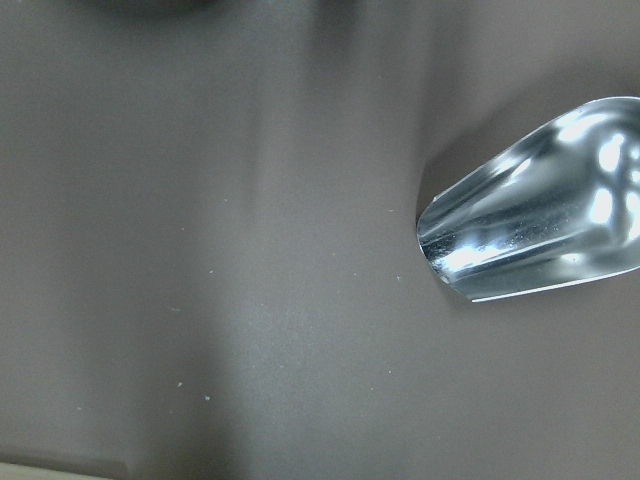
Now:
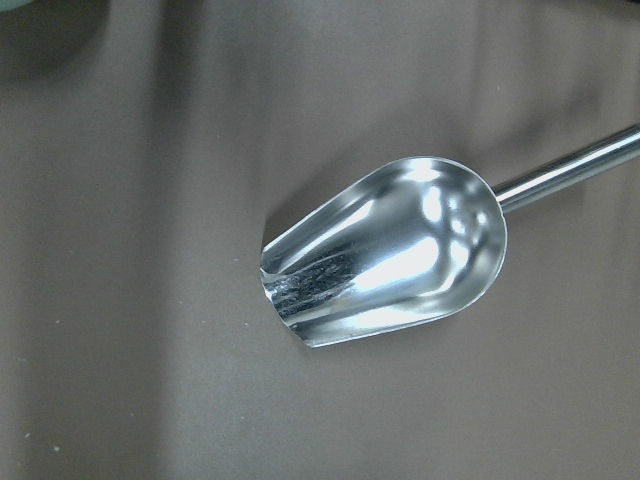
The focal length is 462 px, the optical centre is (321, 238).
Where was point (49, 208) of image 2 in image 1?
[205, 156]
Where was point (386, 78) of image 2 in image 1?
[559, 15]
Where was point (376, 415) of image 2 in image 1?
[520, 370]
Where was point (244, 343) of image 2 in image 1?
[394, 297]
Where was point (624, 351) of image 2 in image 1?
out of view
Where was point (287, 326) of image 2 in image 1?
[444, 281]
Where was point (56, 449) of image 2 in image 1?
[207, 398]
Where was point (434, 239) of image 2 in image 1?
[609, 191]
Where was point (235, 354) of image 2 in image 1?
[384, 307]
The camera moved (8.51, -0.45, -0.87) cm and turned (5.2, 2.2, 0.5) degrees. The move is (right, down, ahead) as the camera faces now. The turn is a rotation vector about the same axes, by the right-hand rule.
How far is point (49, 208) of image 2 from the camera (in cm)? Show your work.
Same point in image 1: (205, 156)
Lens distortion: small
Without the rotation = (205, 156) rotated by (-5.2, -2.2, -0.5) degrees = (187, 199)
Parallax in x = 187 - 49 = 138 px
Pixels from centre = 187 - 321 = -134 px
Depth = (focal length · move right - pixels from centre · move ahead) / parallax = (462 · 8.51 - (-134) · (-0.87)) / 138 = (3931.62 - 116.58) / 138 = 3815.04 / 138 = 27.6 cm
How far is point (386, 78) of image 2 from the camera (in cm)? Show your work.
Same point in image 1: (559, 15)
Lens distortion: small
Without the rotation = (559, 15) rotated by (-5.2, -2.2, -0.5) degrees = (527, 66)
Parallax in x = 527 - 386 = 141 px
Pixels from centre = 527 - 321 = 206 px
Depth = (focal length · move right - pixels from centre · move ahead) / parallax = (462 · 8.51 - 206 · (-0.87)) / 141 = (3931.62 - (-179.22)) / 141 = 4110.84 / 141 = 29.2 cm
